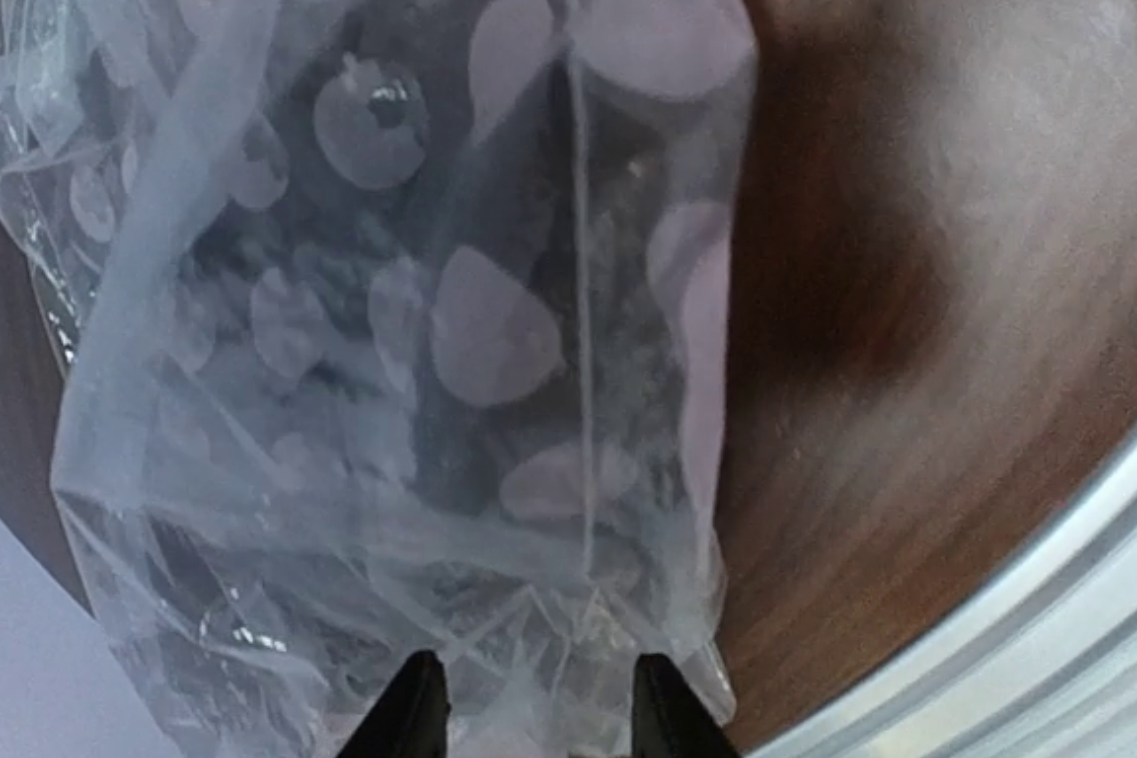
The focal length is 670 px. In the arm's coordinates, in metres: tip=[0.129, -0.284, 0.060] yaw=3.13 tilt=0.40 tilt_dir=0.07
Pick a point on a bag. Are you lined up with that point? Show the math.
Bag: pixel (368, 131)
Spot straight below the gripper: (632, 504)
Gap right in the image ≈ -0.053 m
Gap up in the image ≈ 0.072 m
Image right, in the arm's axes = (cos(yaw), sin(yaw)) = (cos(3.13), sin(3.13)) = (-1.000, 0.012)
Image up, in the arm's axes = (-sin(yaw), cos(yaw)) = (-0.012, -1.000)
Move = gap right × image right + gap up × image up = -0.053 × (-1.000, 0.012) + 0.072 × (-0.012, -1.000) = (0.052, -0.073) m
Target = tip + move = (0.129, -0.284) + (0.052, -0.073) = (0.181, -0.357) m
Distance to move = √(0.052² + (-0.073)²) = 0.090 m
Lined up (within 0.02 m)? 0.090 ≥ 0.02, so no
